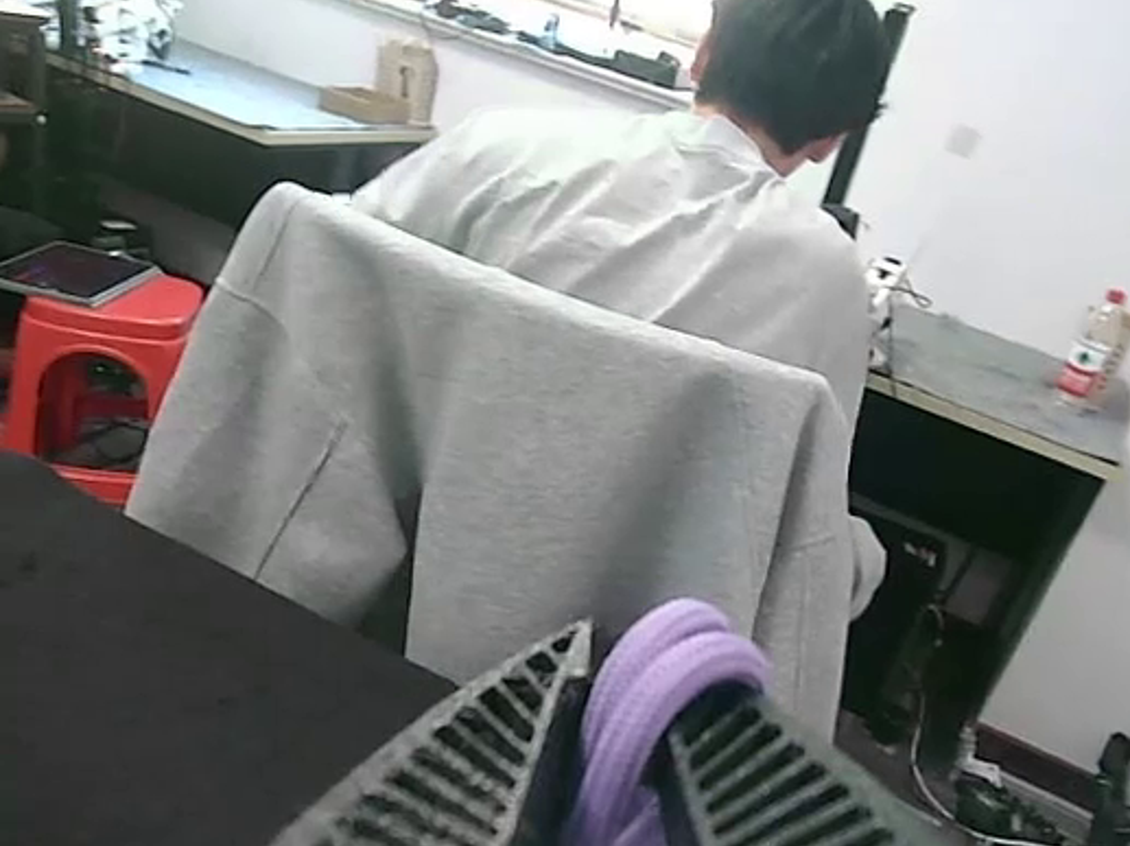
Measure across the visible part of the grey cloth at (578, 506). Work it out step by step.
Real size: about 59.4 cm
Edges: (182, 363), (848, 604)
Apparent size = sqrt((848 - 182)^2 + (604 - 363)^2) = 708 px
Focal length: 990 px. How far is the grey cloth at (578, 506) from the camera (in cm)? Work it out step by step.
Depth = focal length * real size / apparent size = 990 * 59.4 / 708 = 83.1 cm
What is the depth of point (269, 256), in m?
0.798
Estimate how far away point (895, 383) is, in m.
1.728
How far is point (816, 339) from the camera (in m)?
0.904
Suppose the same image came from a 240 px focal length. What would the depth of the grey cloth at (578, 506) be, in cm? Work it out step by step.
Depth = focal length * real size / apparent size = 240 * 59.4 / 708 = 20.1 cm
